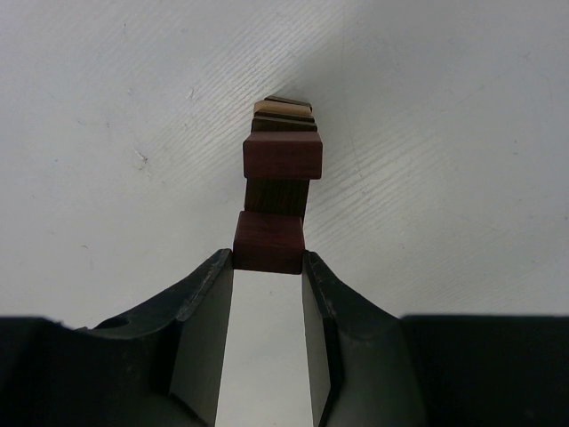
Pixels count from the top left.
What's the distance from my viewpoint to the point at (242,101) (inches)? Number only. 9.3
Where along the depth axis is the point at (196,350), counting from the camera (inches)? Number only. 3.4
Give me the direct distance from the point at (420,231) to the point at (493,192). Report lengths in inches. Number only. 2.3
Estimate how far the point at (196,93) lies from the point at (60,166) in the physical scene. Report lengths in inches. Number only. 4.8
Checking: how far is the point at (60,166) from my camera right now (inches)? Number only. 10.2
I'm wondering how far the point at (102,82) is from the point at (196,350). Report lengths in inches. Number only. 8.7
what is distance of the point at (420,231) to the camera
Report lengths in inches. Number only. 10.4
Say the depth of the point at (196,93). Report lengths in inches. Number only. 9.3
